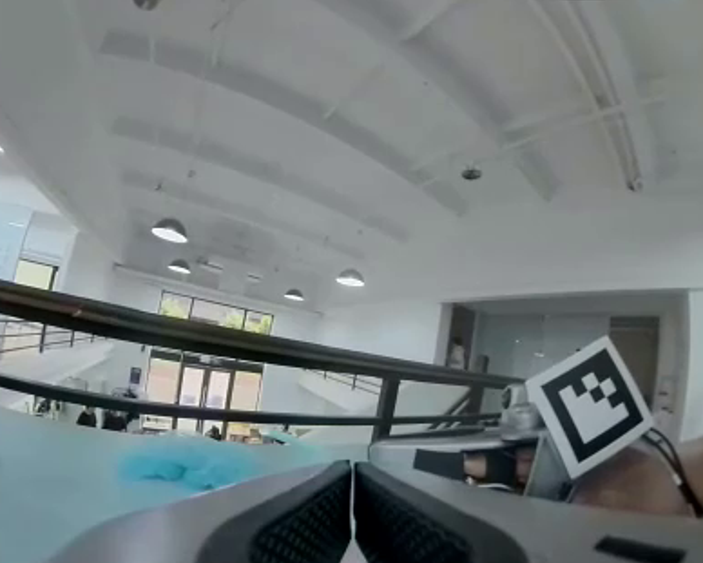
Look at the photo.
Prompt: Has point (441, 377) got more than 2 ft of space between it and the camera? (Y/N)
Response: Y

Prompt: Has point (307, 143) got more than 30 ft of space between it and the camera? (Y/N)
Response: N

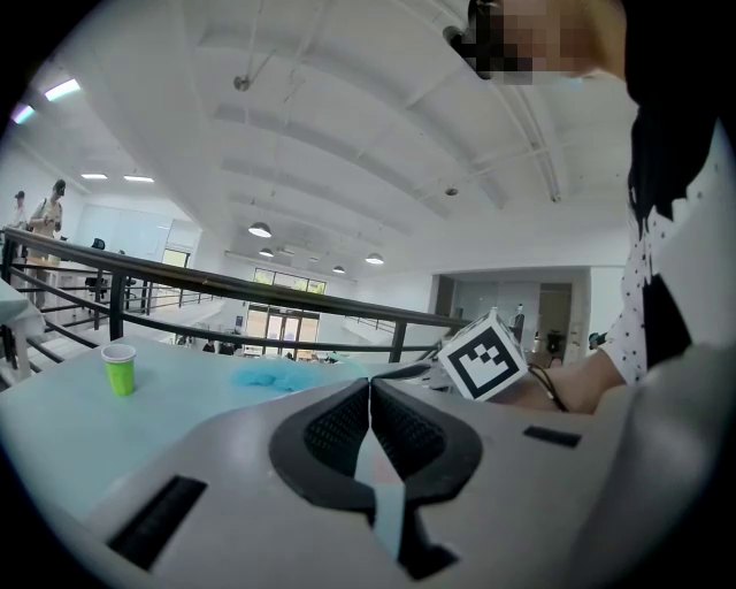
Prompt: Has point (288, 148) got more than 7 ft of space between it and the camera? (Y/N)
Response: Y

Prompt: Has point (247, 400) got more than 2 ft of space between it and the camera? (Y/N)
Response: N

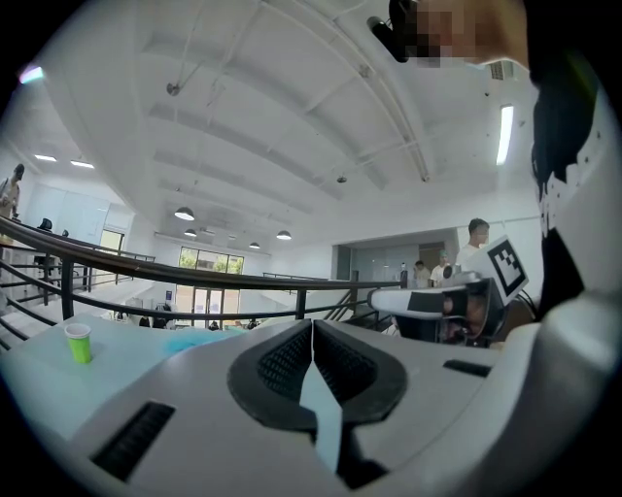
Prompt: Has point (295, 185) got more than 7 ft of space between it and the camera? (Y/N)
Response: Y

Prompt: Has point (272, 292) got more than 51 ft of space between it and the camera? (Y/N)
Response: N

